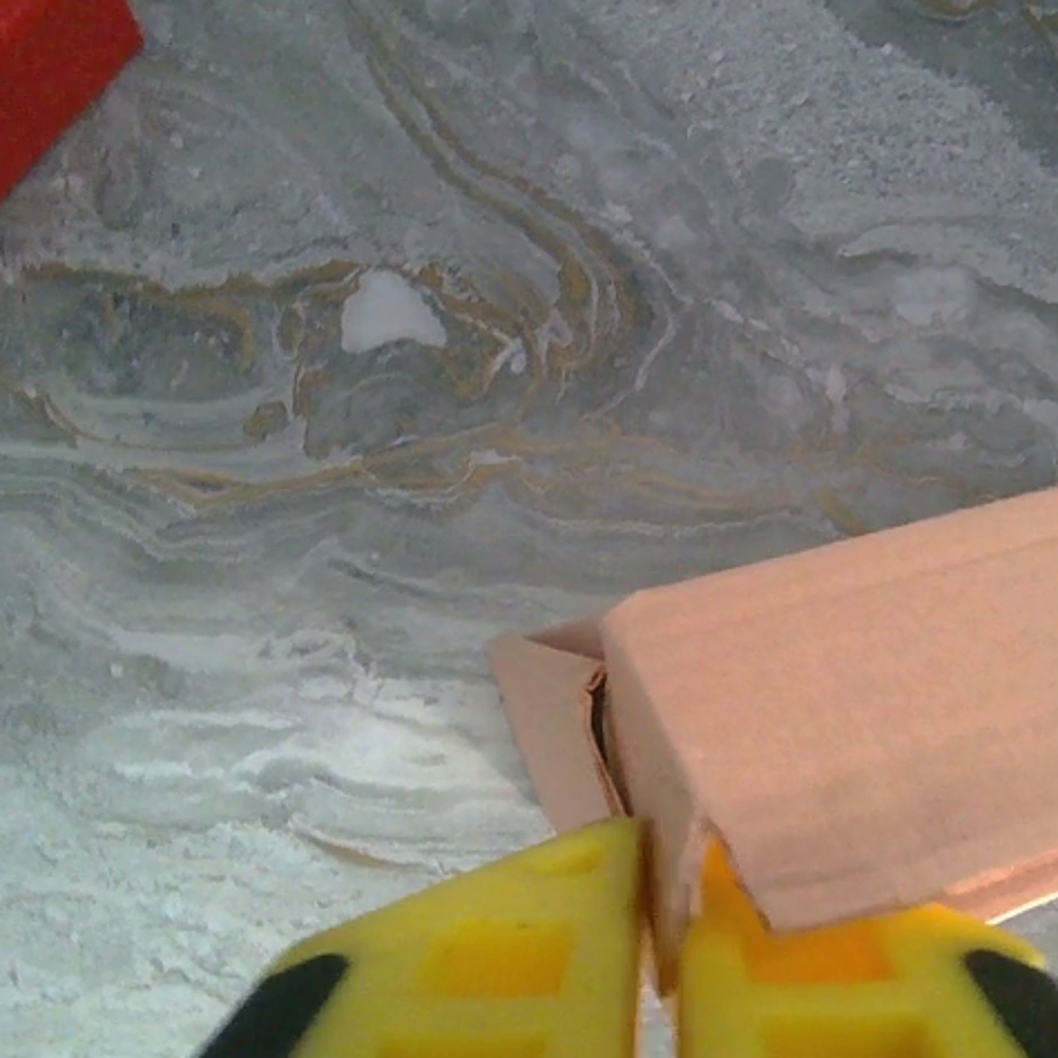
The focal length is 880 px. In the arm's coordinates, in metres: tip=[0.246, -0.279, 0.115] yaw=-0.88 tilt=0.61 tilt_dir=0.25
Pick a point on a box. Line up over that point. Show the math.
Box: at (985, 648)
Spot straight below the gripper: (530, 754)
Gap right in the picture ≈ 0.029 m
Gap up in the picture ≈ 0.023 m
Picture right, in the arm's axes = (cos(yaw), sin(yaw)) = (cos(-0.88), sin(-0.88)) = (0.637, -0.771)
Picture up, in the arm's axes = (-sin(yaw), cos(yaw)) = (0.771, 0.637)
Move = gap right * picture right + gap up * picture up = 0.029 * (0.637, -0.771) + 0.023 * (0.771, 0.637) = (0.036, -0.008) m
New position = tip + move = (0.246, -0.279) + (0.036, -0.008) = (0.282, -0.287) m
Length of the move = sqrt(0.036^2 + (-0.008)^2) = 0.037 m
Already lined up (within 0.02 m)? 0.037 >= 0.02, so no
